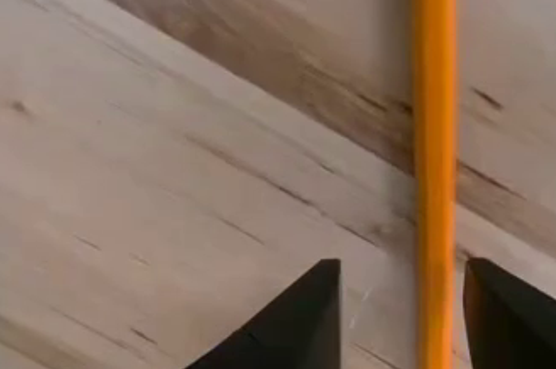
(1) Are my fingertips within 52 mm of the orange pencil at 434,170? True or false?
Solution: True
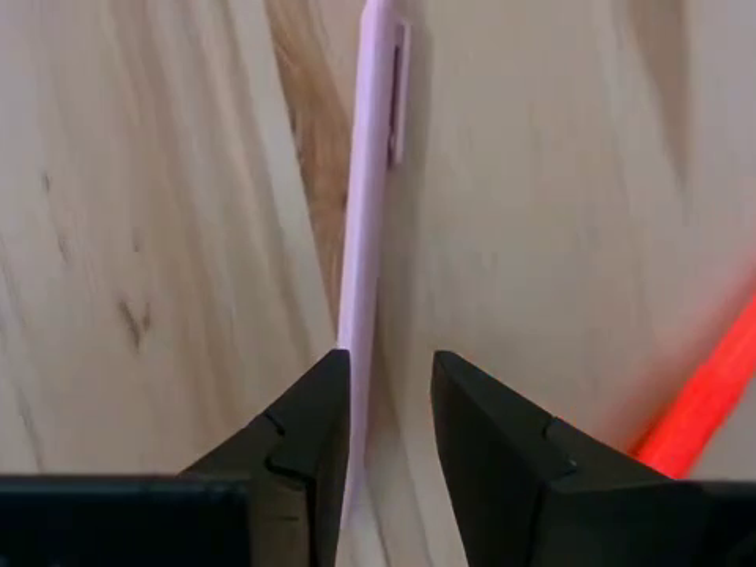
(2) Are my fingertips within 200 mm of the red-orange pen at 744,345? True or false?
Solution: True
